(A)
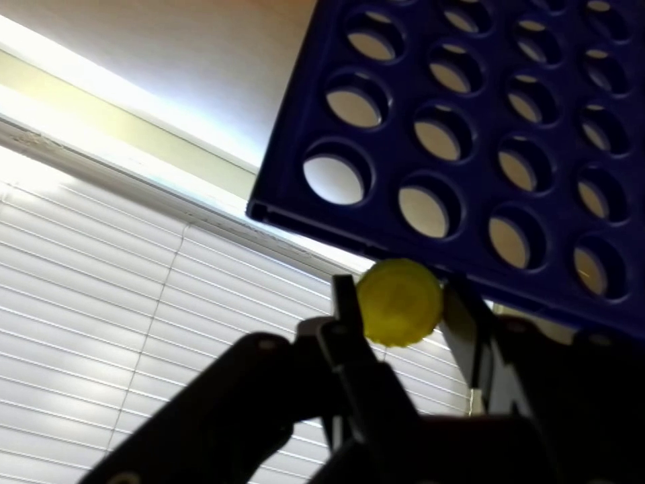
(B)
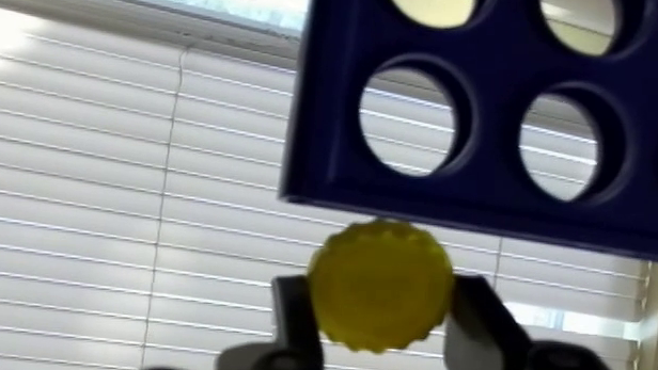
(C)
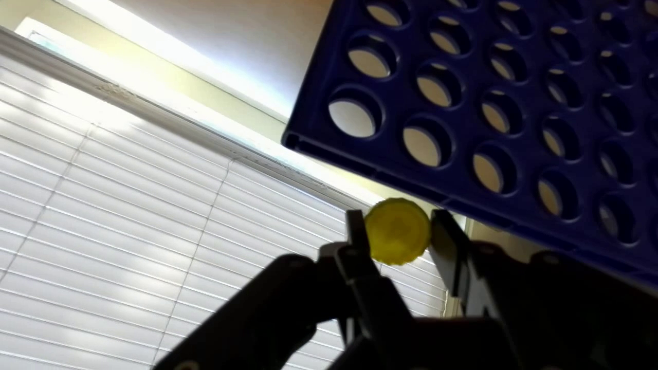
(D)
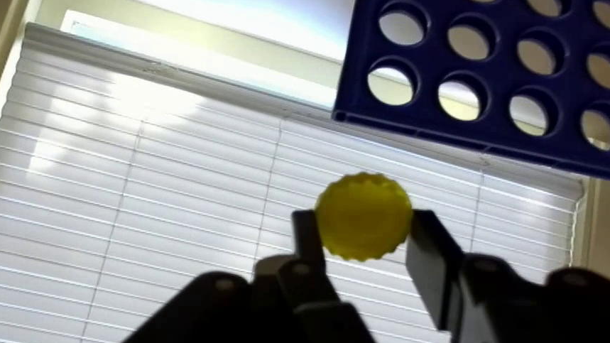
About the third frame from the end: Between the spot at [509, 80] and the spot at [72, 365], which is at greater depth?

The spot at [72, 365]

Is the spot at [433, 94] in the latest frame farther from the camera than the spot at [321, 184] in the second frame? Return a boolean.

True

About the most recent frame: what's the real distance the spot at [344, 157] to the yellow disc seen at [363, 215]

62.2 centimetres

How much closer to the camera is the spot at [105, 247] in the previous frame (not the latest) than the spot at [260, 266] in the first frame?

15.1 centimetres

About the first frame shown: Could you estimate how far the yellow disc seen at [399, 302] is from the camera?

15.2 centimetres

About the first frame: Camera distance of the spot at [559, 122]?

19.4 centimetres

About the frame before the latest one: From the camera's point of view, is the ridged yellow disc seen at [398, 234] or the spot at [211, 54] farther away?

The spot at [211, 54]

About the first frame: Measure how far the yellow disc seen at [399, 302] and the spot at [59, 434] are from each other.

48.7 centimetres

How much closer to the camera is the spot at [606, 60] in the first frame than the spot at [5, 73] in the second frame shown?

37.4 centimetres

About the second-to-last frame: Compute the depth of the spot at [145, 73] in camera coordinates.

60.8 centimetres

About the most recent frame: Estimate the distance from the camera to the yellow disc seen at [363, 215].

15.9 centimetres

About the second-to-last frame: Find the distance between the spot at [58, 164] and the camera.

49.7 centimetres

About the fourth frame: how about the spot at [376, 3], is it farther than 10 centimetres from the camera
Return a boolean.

True

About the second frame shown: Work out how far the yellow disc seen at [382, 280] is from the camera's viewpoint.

15.7 centimetres

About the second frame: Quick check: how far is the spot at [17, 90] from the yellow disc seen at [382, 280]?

51.7 centimetres

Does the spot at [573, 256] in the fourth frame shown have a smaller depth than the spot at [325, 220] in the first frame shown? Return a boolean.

False

